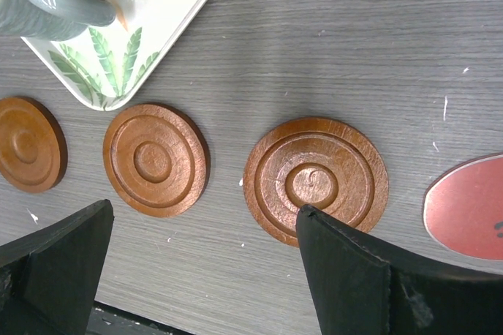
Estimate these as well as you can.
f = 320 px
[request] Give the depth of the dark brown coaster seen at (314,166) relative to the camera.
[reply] By my estimate, the dark brown coaster seen at (314,166) is 24.5 cm from the camera.
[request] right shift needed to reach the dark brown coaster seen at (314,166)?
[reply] Yes
